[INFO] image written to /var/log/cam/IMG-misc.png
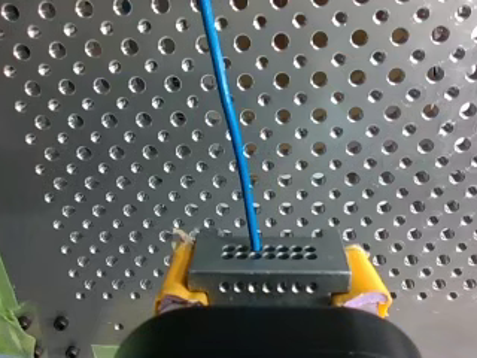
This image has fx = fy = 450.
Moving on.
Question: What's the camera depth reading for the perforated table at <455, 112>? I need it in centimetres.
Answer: Roughly 23.0 cm.

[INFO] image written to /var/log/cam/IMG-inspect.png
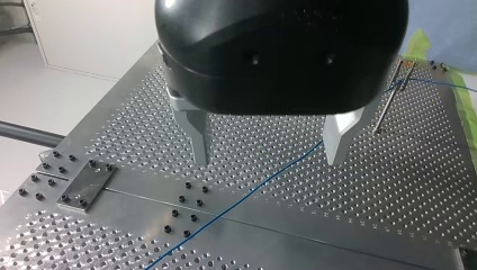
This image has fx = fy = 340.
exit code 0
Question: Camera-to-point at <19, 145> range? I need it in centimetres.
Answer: Roughly 160.9 cm.

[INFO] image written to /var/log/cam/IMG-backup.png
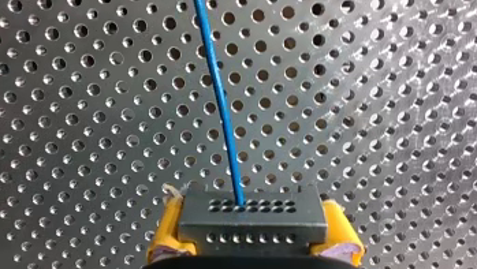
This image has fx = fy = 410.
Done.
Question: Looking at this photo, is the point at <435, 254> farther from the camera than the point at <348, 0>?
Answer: Yes.

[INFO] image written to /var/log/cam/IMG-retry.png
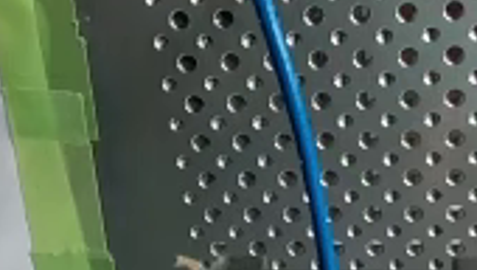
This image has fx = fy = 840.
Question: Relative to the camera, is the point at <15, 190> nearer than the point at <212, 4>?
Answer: No.

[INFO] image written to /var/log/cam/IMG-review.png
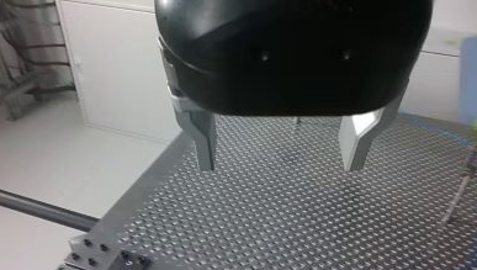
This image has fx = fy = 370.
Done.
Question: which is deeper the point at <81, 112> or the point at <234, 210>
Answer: The point at <81, 112>.

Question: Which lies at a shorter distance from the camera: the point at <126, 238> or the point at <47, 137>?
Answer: The point at <126, 238>.

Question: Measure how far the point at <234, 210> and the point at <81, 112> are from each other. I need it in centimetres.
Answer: Roughly 166.9 cm.

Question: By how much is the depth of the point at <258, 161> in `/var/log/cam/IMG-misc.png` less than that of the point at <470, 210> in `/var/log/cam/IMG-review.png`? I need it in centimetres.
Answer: 45.3 cm.

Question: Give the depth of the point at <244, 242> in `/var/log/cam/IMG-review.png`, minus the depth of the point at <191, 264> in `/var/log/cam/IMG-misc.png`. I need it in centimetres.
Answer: 51.5 cm.

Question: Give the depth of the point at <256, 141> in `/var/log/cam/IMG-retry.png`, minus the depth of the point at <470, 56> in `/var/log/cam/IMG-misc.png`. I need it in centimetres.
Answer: 17.2 cm.

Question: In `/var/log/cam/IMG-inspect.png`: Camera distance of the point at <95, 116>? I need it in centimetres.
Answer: Roughly 69.9 cm.

